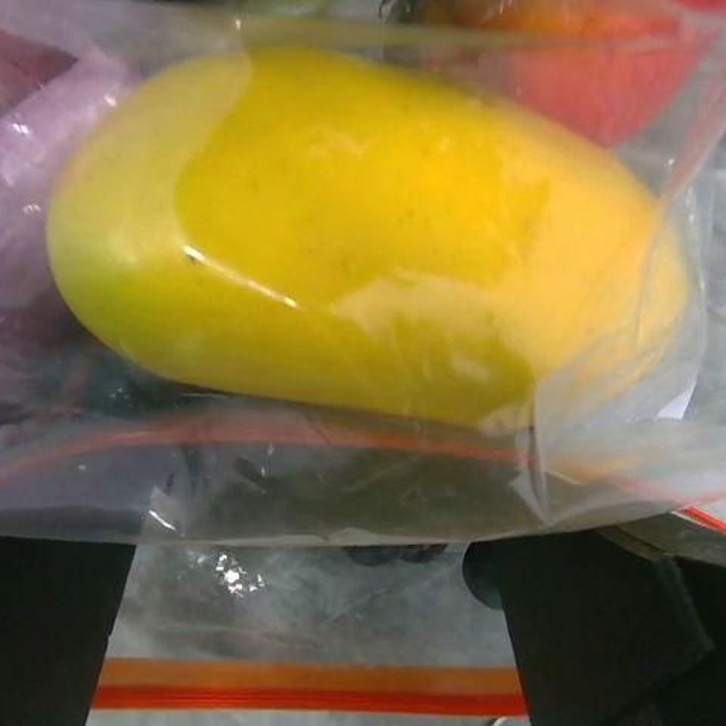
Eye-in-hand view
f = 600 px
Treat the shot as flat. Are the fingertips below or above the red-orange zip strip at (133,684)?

above

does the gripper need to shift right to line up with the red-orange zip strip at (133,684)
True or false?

false

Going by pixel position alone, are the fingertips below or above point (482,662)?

above

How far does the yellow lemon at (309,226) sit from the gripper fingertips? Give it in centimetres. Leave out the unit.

7.0

